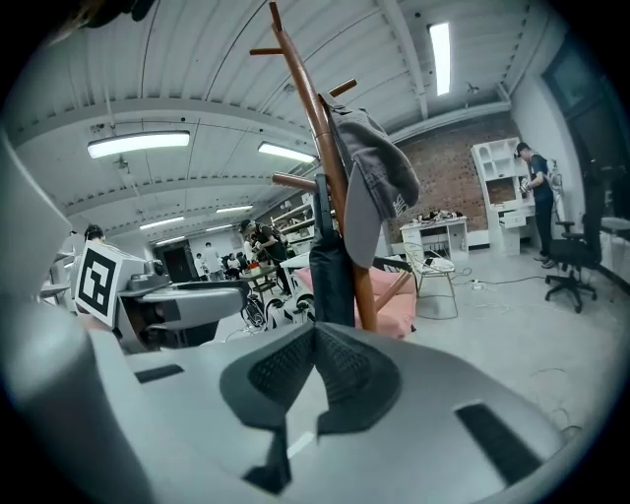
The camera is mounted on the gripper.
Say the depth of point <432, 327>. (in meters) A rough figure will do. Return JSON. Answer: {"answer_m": 1.04}
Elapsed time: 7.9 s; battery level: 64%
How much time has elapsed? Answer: The elapsed time is 7.9 s.
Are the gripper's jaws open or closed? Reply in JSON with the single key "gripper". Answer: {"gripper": "closed"}
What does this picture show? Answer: A fisheye view from a gripper facing a wooden coat rack with a grey cap on it, in a busy workshop-like room with desks, chairs and several people.
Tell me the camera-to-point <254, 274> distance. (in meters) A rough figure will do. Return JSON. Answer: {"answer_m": 2.45}
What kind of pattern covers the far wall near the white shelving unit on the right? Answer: Reddish-brown brickwork
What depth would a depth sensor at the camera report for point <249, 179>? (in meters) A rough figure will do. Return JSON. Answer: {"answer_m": 3.35}
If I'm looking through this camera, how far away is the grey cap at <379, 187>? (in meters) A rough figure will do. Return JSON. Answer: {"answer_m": 0.17}
